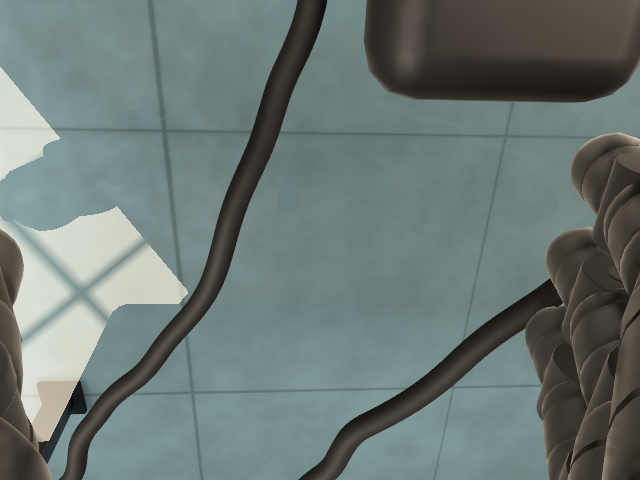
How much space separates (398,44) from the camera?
125mm

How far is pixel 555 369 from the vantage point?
0.15 m

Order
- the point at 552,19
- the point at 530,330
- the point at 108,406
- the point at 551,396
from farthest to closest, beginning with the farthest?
the point at 108,406, the point at 530,330, the point at 551,396, the point at 552,19

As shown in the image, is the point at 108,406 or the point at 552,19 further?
the point at 108,406

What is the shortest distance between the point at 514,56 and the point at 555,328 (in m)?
0.09

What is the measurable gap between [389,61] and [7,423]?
0.11m

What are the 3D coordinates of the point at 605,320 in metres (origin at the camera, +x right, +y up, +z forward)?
(0.067, -0.019, 0.121)

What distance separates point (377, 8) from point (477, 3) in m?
0.02

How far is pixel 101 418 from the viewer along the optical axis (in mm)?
202

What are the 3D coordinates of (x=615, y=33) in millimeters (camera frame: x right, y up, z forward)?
(71, 50, 125)

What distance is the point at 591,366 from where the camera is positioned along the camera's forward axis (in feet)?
0.38

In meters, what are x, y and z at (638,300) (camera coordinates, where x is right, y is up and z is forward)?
(0.051, -0.010, 0.082)

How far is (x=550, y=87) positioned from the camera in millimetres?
133

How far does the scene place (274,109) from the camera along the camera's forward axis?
150mm

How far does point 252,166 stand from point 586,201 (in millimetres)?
96

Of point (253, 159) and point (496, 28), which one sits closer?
point (496, 28)

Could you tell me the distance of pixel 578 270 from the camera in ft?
0.48

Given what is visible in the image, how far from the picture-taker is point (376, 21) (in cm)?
12.8

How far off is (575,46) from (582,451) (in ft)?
0.30

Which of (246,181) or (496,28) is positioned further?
(246,181)

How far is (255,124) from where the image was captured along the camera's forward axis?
0.15 m

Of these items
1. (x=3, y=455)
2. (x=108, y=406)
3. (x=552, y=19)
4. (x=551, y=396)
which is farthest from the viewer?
(x=108, y=406)
